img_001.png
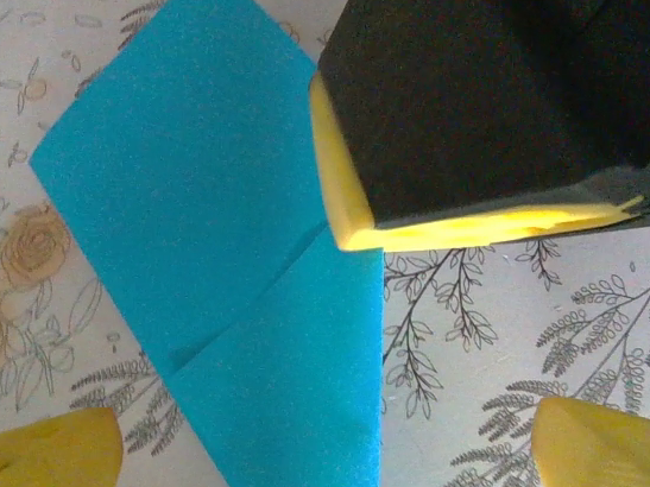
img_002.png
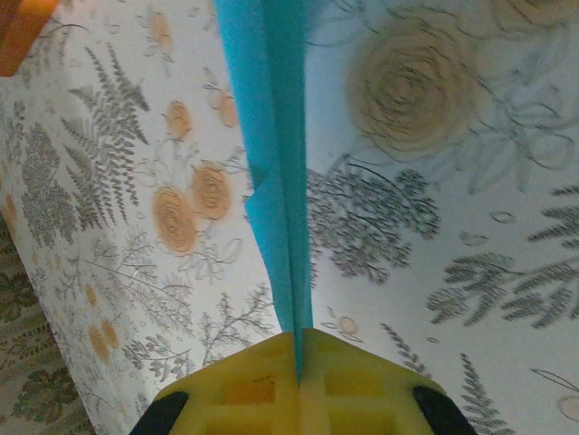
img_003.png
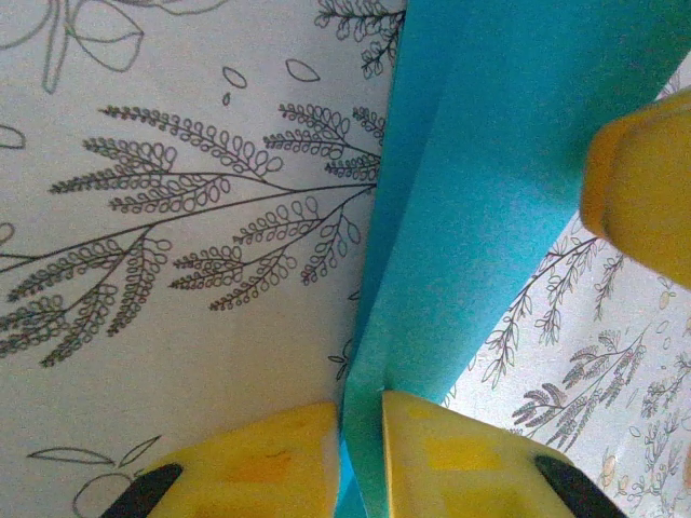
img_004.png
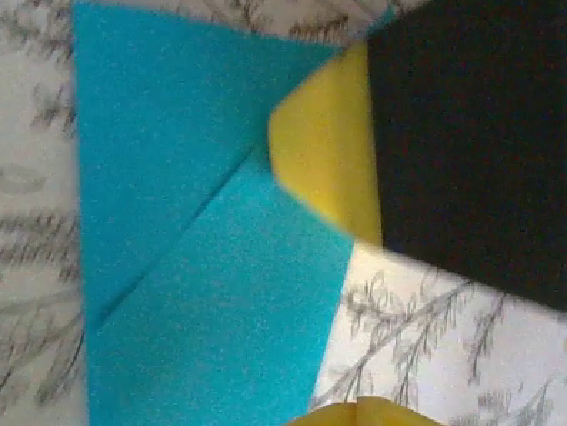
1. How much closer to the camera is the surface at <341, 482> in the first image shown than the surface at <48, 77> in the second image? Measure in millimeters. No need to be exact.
144
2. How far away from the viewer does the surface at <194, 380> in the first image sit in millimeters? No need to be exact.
138
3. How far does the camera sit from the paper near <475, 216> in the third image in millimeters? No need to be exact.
93
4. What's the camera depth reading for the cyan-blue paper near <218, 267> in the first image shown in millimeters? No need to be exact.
145
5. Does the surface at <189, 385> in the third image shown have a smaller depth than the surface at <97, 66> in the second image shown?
Yes.
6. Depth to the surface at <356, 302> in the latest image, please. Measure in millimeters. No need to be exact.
140
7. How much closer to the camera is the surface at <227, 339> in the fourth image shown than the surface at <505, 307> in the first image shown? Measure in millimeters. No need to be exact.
25
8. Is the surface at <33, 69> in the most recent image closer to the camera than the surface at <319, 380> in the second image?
No.
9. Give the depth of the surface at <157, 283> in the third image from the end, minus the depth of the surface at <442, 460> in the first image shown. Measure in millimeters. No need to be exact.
102
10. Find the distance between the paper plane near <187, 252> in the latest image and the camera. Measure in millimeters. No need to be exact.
116
